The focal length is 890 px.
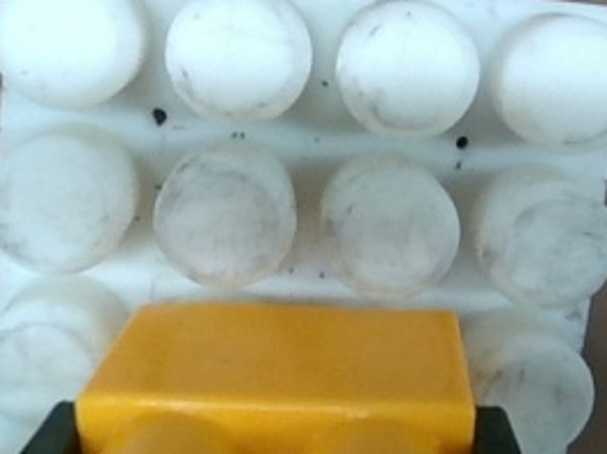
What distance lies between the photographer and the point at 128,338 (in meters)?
0.17

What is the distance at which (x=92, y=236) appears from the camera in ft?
0.56

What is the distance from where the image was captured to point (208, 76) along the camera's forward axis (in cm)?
16.3

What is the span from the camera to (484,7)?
6.88 inches

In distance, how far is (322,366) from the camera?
15.5 centimetres

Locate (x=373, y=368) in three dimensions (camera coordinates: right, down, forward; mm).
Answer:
(12, 24, 154)

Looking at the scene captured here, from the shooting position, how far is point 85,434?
0.482 ft

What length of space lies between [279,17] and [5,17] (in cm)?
5.0

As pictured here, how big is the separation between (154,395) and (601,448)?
0.390 ft

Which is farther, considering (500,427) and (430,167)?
(430,167)

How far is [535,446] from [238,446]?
0.07 m

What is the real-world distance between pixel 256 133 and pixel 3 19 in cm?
5.4

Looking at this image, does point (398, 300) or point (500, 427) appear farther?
point (398, 300)

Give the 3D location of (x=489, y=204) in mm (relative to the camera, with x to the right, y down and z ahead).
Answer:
(38, -5, 178)

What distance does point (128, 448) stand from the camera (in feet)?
0.45

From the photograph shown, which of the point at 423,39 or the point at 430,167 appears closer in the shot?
the point at 423,39

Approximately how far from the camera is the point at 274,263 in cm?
17.3

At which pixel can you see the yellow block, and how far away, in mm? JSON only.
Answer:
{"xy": [284, 409], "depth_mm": 143}
